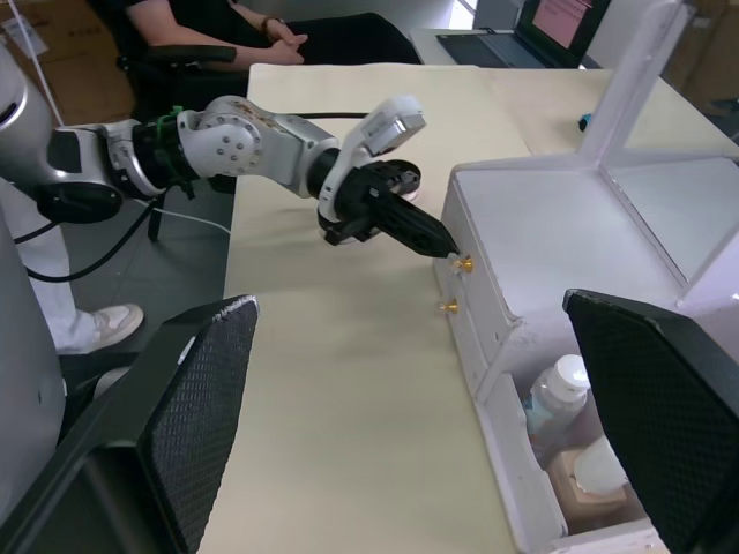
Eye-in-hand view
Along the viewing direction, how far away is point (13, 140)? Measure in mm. 320 millimeters
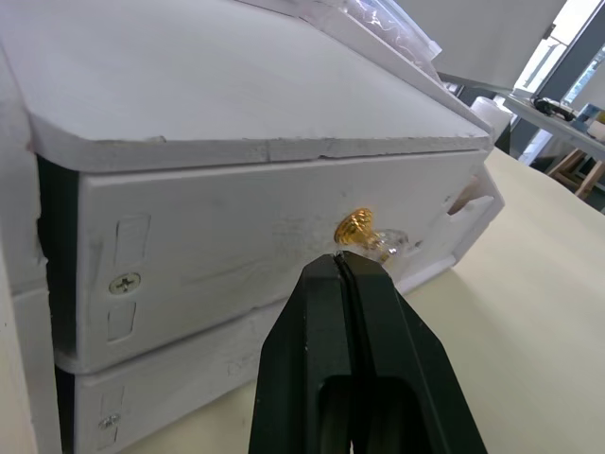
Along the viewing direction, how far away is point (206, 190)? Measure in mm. 67 millimeters
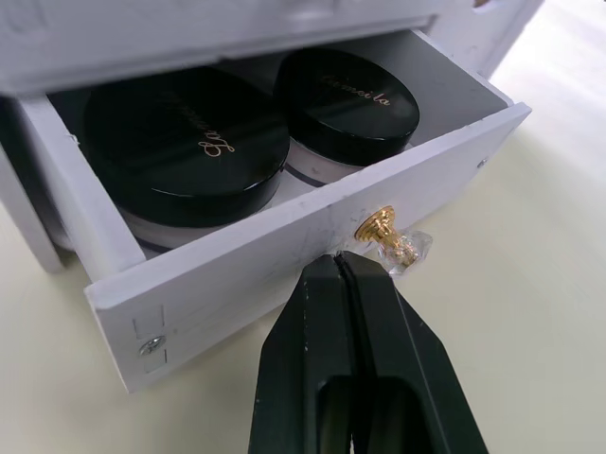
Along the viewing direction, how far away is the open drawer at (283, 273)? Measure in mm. 89 millimeters
